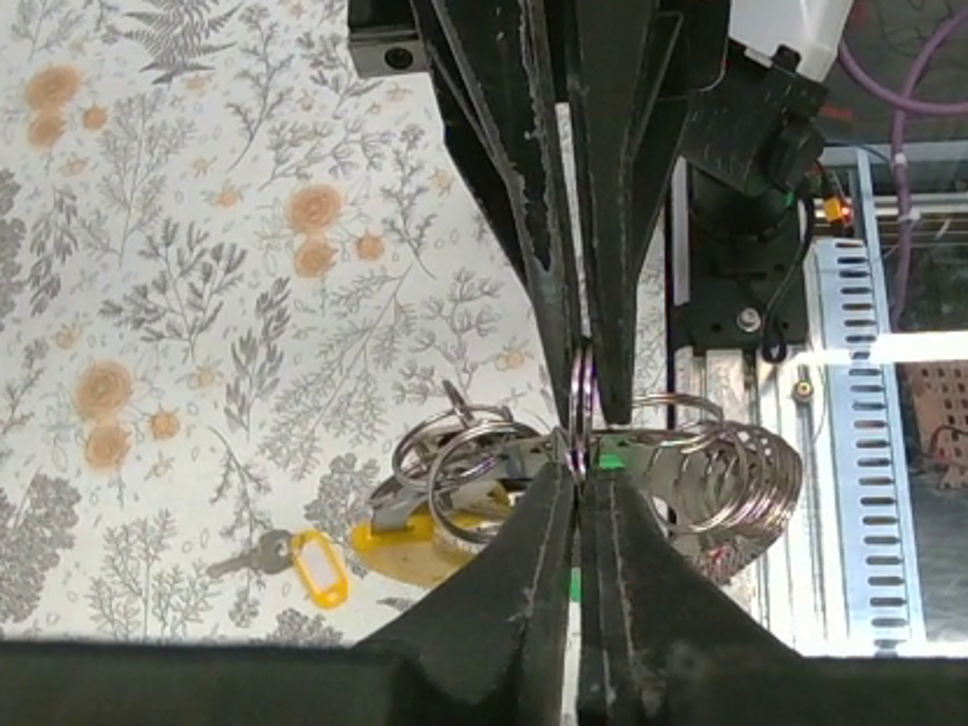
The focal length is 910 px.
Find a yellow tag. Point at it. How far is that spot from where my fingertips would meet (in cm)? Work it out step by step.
Where the fingertips would meet: pixel (572, 485), depth ≈ 14.9 cm
Yellow tag: pixel (323, 575), depth ≈ 52.1 cm
Forward = object depth − fingertip depth = 52.1 − 14.9 = 37.2 cm
Right of the fingertips ≈ -15.3 cm
Down from the fingertips ≈ 9.9 cm
Straight-line distance = √(forward² + right² + down²) = √(37.2² + (-15.3)² + 9.9²) = 41.4 cm
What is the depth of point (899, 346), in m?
0.543
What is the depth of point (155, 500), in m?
0.551
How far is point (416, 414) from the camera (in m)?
0.556
